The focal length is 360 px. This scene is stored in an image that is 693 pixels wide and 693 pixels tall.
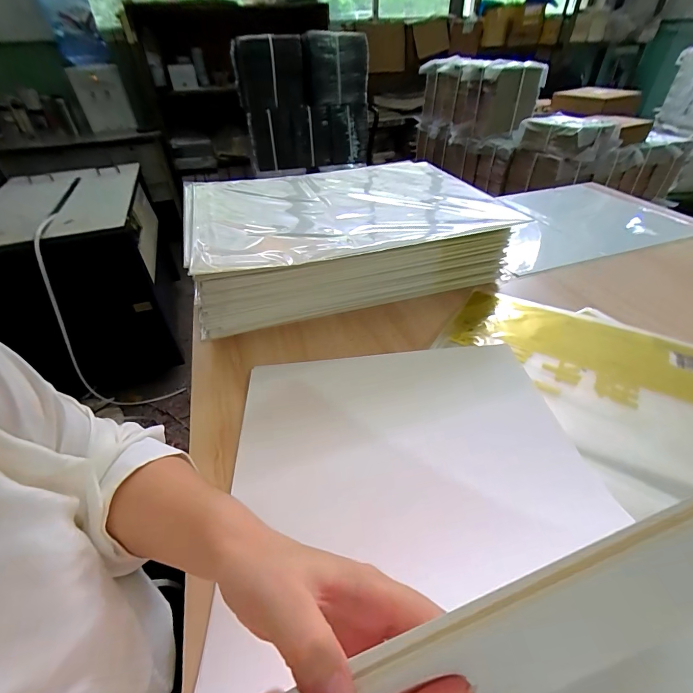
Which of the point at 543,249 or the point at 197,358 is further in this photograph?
the point at 543,249

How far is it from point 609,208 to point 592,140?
0.80 m

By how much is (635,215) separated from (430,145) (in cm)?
175.0

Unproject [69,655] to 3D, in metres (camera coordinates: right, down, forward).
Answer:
(-0.153, 0.171, 0.197)

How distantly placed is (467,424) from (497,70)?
2.08 m

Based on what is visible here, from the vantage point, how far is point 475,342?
1.850 ft

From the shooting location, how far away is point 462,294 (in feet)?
2.25

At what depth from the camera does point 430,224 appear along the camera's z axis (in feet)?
2.19

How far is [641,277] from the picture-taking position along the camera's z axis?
737 mm

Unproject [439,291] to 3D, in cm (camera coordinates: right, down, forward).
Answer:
(17.5, -10.3, 66.6)

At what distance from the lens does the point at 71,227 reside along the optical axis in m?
1.20

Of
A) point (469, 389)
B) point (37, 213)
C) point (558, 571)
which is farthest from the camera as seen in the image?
point (37, 213)

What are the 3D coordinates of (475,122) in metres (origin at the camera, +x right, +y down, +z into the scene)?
(0.704, -1.221, 1.937)

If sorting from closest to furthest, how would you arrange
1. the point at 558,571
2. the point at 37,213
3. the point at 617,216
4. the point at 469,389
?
1. the point at 558,571
2. the point at 469,389
3. the point at 617,216
4. the point at 37,213

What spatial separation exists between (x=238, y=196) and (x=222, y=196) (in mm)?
30

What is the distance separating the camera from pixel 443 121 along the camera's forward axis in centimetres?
231.8

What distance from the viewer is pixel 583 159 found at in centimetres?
163.6

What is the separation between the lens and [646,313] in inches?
27.94

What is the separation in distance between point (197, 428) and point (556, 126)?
2.04 meters

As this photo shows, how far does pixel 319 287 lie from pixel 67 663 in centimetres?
48.9

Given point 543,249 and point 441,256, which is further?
point 543,249

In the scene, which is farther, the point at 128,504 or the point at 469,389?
the point at 469,389

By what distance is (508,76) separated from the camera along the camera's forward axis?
6.011 feet
